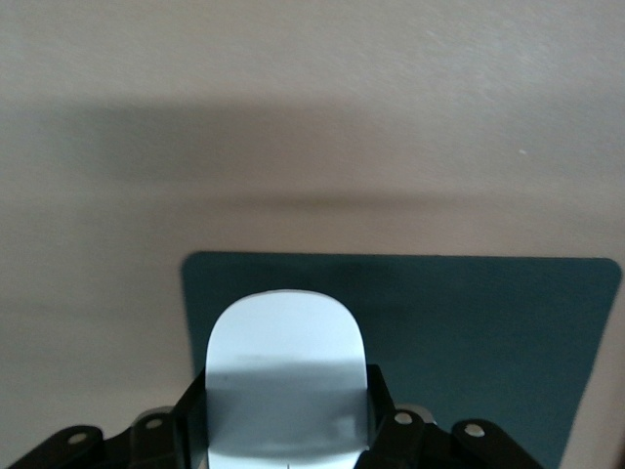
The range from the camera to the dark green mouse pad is eight inches.
